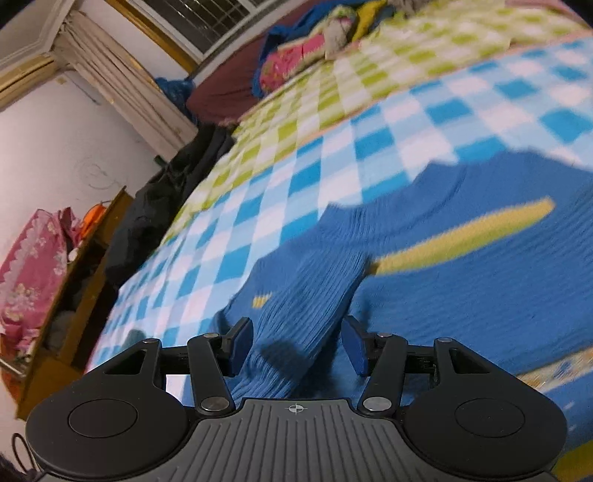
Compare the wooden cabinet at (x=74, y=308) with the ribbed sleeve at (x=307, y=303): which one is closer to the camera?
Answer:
ribbed sleeve
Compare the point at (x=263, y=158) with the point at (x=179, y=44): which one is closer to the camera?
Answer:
point at (x=263, y=158)
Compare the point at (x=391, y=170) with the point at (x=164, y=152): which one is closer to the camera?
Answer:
point at (x=391, y=170)
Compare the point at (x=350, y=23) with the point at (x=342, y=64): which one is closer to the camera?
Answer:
point at (x=342, y=64)
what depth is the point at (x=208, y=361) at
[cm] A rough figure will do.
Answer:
8
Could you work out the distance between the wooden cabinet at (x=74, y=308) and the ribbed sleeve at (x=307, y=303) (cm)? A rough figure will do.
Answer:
131
